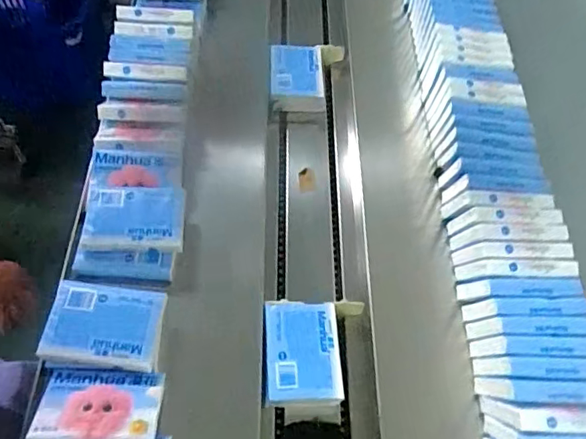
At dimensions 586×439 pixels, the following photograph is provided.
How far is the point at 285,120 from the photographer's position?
0.890 metres

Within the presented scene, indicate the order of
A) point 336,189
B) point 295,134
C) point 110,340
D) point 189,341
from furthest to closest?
point 336,189 → point 295,134 → point 189,341 → point 110,340

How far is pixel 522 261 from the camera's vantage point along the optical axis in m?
0.634

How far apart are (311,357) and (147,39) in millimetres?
515

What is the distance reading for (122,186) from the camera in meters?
0.666

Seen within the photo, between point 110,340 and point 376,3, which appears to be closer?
point 110,340

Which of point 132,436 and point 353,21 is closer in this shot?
point 132,436

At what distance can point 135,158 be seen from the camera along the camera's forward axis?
2.242 feet

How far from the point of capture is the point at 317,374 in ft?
2.025

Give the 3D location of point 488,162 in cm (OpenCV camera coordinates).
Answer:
(26.1, -7.6, 70.7)

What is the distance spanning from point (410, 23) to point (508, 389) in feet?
2.171

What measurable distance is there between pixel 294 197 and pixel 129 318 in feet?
1.668

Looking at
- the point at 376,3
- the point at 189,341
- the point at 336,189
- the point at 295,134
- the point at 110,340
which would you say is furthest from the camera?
the point at 376,3

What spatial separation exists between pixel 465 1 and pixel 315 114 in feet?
1.036

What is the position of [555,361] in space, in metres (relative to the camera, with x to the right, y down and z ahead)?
(0.283, 0.154, 0.572)

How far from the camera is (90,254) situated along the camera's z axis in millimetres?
632

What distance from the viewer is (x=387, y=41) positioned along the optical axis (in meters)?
1.056

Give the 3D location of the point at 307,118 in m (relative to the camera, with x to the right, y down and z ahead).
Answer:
(0.023, -0.170, 0.881)

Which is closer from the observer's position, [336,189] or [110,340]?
[110,340]

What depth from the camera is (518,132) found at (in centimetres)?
73.7

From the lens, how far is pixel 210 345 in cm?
65.2

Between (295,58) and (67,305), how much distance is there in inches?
20.57

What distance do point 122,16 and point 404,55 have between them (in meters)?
0.494
